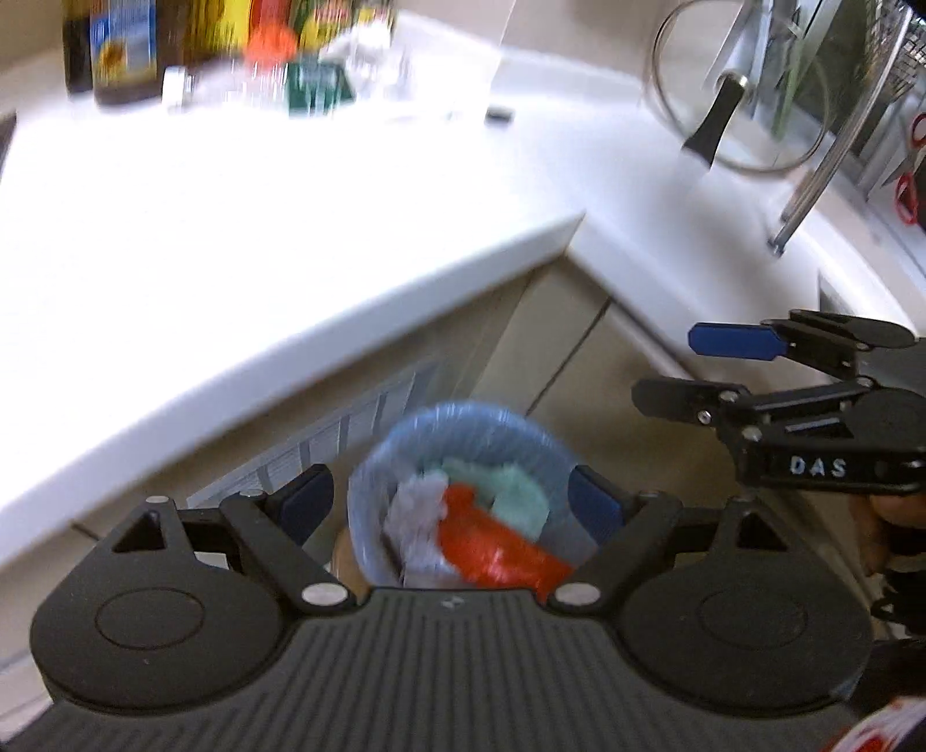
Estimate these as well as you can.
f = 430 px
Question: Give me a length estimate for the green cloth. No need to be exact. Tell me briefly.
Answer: Somewhere around 11 cm.

